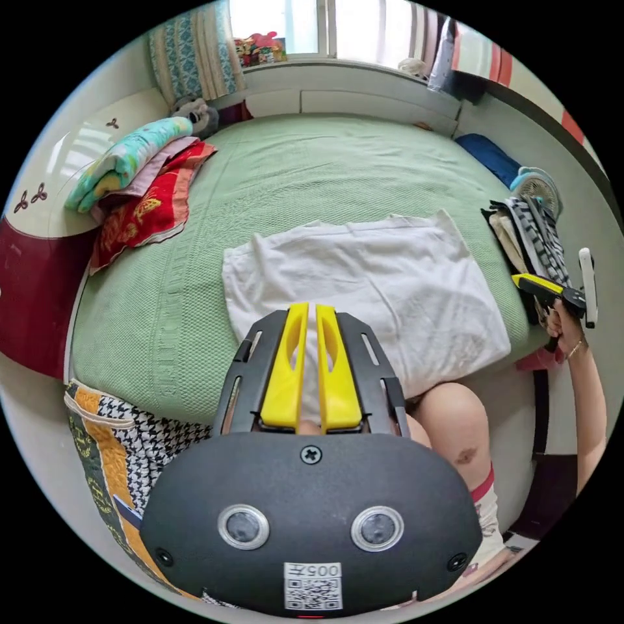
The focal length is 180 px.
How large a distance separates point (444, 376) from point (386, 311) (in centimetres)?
17.6

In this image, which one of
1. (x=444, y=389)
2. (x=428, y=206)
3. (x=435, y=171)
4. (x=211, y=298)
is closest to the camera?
(x=444, y=389)

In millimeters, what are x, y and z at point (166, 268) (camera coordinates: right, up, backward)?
(-399, 127, -378)

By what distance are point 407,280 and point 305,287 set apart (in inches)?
8.57

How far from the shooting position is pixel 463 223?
41.9 centimetres

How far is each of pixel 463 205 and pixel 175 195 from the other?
1006mm

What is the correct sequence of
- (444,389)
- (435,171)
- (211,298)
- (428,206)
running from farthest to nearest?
(435,171) > (428,206) > (211,298) > (444,389)

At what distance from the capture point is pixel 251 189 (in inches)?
18.35

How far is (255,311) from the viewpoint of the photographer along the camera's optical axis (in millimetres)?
331

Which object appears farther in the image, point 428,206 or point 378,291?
point 428,206

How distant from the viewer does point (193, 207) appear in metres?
0.460

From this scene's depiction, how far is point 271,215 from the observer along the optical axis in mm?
407

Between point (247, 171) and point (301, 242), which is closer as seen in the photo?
point (301, 242)

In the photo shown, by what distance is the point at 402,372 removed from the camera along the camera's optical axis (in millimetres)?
302

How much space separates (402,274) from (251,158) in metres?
0.741

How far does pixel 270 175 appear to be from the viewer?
1.600ft

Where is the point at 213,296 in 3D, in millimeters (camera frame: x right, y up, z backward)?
(-218, 43, -350)

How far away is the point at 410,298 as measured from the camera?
13.68 inches

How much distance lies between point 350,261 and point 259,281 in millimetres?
191

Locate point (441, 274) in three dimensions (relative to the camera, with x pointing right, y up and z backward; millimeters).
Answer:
(295, 98, -367)

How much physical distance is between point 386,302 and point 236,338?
29.9 cm

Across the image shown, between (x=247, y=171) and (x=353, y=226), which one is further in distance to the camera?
(x=247, y=171)

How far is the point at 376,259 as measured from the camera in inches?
14.75
